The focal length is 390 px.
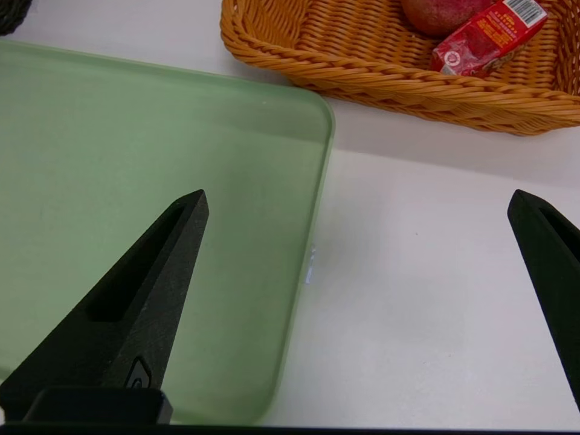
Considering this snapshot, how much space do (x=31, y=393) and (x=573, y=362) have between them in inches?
4.02

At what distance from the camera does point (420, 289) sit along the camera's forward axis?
28.6 centimetres

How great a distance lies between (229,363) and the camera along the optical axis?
0.931ft

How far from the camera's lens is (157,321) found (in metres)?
0.09

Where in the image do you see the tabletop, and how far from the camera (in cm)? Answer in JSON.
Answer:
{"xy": [446, 272], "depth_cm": 28.7}

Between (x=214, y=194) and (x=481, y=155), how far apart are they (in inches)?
8.71

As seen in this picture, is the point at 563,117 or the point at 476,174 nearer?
the point at 563,117

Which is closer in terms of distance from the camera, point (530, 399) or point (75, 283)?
point (530, 399)

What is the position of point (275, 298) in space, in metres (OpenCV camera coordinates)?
(-0.010, 0.061, 0.294)

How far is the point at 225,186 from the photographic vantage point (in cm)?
32.4

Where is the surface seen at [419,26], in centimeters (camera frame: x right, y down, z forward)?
(11.0, -16.1, 32.2)

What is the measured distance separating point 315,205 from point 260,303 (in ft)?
0.28

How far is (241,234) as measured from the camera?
1.020 ft

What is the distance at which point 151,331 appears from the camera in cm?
8.2

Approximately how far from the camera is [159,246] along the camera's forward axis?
0.10 metres

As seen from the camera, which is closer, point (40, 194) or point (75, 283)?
point (75, 283)

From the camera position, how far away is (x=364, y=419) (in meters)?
0.27

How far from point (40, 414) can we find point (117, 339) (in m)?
0.02
